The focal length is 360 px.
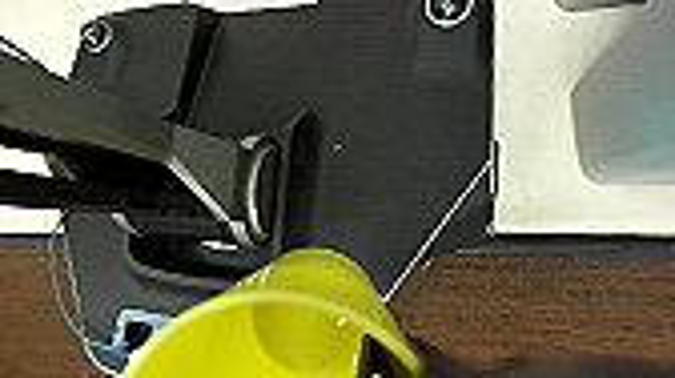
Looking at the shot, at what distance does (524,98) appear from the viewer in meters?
0.668

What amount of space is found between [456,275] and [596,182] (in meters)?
0.298

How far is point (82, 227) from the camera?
1.686 ft

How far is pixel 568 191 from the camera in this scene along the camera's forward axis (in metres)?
0.631

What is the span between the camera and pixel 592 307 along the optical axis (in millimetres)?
658

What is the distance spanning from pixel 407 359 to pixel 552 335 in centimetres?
74.0

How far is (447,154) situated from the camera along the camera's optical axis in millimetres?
406

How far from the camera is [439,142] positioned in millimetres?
411

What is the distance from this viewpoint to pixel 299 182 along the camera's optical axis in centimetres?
41.6

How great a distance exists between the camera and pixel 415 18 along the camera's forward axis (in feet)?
1.479

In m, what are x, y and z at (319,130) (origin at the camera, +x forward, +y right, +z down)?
(0.443, -0.021, -0.071)

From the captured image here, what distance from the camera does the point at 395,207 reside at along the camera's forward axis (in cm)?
40.3

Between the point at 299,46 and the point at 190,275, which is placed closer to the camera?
the point at 190,275

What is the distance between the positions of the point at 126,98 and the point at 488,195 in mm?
522

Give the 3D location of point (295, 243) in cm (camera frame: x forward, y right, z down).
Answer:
(40.7, -4.6, 6.1)

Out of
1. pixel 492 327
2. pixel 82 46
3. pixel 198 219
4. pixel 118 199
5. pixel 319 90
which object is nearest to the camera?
pixel 118 199

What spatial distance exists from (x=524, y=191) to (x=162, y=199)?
58.0 centimetres

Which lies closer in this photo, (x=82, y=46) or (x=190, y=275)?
(x=190, y=275)

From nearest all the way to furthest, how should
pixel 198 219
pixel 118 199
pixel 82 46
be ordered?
pixel 118 199, pixel 198 219, pixel 82 46

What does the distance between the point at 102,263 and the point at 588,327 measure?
82.8 centimetres

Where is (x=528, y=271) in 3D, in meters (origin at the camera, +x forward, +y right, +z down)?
(0.678, 0.358, 0.154)

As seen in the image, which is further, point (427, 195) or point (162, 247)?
point (162, 247)

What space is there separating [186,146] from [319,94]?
0.200m
